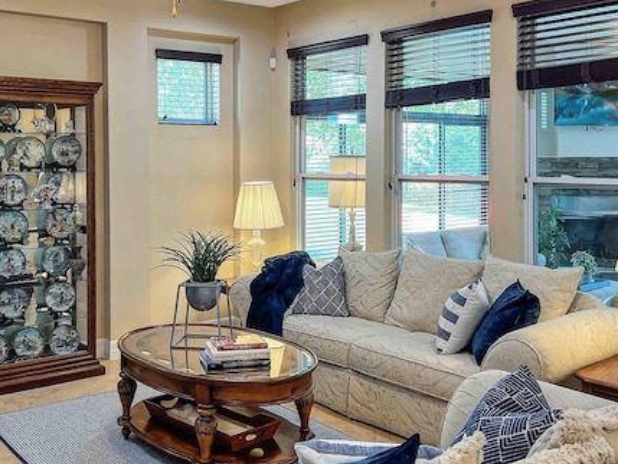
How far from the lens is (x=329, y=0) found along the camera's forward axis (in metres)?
5.95

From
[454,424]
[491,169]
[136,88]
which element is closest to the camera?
[454,424]

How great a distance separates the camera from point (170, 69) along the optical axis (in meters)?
6.08

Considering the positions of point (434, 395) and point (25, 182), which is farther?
point (25, 182)

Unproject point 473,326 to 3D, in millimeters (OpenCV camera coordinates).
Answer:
(831, 480, 3999)

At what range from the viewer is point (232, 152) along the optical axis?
645cm

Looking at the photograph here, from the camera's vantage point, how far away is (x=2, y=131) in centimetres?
497

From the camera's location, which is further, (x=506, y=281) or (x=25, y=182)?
(x=25, y=182)

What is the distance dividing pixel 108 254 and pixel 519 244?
9.50 ft

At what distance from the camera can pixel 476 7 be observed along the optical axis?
490cm

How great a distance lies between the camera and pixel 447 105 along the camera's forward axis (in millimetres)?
5215

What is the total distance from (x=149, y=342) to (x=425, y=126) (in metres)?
2.49

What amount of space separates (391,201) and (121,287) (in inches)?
82.1

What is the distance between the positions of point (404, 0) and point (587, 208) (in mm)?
1935

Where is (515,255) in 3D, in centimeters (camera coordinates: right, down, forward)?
(122, 14, 471)

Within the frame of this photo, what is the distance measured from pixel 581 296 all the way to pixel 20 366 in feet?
11.3

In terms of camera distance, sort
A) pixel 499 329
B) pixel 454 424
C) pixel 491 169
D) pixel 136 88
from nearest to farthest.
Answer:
pixel 454 424 → pixel 499 329 → pixel 491 169 → pixel 136 88

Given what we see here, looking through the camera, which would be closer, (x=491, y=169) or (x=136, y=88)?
(x=491, y=169)

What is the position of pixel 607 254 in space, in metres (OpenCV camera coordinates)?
(1.61, 0.12, 4.32)

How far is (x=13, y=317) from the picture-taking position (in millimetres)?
5035

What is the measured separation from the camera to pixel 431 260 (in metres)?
4.70

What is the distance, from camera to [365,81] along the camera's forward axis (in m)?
5.73

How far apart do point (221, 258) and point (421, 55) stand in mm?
2137
